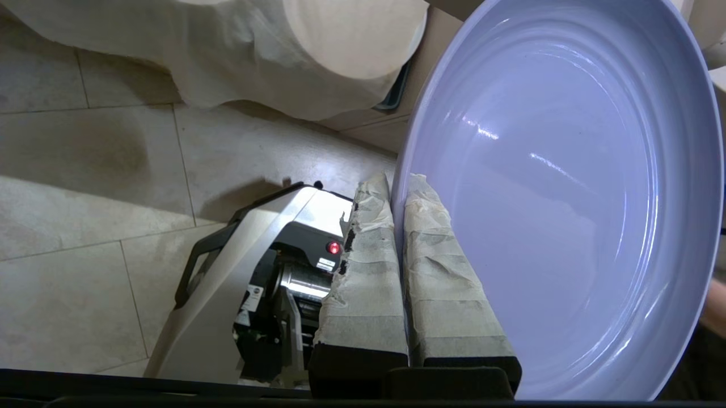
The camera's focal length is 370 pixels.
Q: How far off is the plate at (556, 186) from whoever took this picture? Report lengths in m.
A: 0.178 m
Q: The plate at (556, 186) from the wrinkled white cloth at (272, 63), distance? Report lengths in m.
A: 0.520 m
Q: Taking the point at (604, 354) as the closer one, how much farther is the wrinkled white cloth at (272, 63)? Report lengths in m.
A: 0.395 m
